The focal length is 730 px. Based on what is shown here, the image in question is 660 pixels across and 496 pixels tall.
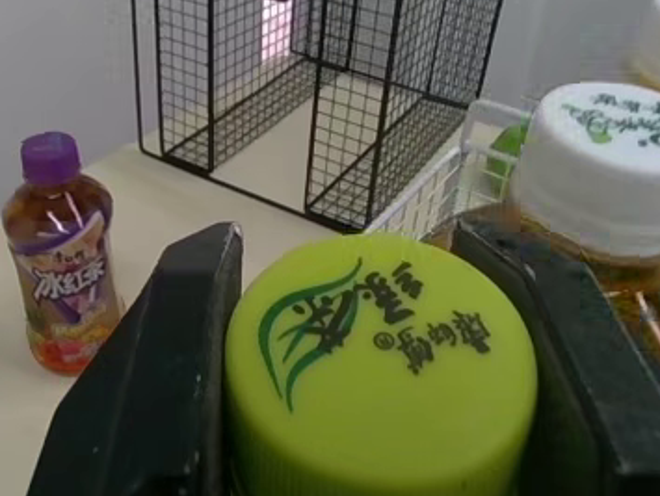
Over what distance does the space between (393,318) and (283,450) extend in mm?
17

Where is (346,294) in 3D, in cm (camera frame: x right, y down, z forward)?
(0.2, 0.5, 7.7)

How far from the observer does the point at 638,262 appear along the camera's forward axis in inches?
4.48

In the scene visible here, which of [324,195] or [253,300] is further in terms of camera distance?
[324,195]

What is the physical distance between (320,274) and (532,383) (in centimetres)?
2.3

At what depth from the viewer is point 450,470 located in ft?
0.213

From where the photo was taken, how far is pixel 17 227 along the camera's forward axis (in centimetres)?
39.3

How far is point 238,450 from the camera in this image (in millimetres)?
72

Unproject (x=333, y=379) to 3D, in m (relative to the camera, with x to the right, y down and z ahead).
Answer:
(0.000, 0.012, 0.070)

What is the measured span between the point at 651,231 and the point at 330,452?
0.219 ft

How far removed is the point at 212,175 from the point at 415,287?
22.43 inches

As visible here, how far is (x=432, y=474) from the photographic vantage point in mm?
65

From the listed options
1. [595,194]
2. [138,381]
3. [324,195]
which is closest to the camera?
[138,381]

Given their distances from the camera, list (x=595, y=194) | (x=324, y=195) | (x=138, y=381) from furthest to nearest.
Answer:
(x=324, y=195)
(x=595, y=194)
(x=138, y=381)

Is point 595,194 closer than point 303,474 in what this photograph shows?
No

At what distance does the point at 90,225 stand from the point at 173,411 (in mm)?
364

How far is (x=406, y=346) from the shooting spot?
2.84 inches

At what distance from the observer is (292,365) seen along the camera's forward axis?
7.1 centimetres

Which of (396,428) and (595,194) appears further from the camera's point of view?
(595,194)

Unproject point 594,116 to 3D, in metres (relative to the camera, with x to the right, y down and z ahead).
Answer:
(0.040, -0.020, 0.112)

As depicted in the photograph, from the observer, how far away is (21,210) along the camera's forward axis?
1.293 feet

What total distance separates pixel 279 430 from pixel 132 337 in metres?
0.016

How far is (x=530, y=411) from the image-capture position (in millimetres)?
69
